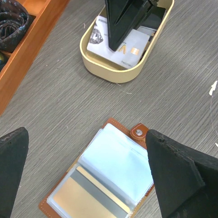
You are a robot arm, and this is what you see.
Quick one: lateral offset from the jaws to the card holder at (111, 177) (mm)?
Maybe 30 mm to the right.
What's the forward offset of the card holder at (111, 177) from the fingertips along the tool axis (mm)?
Around 16 mm to go.
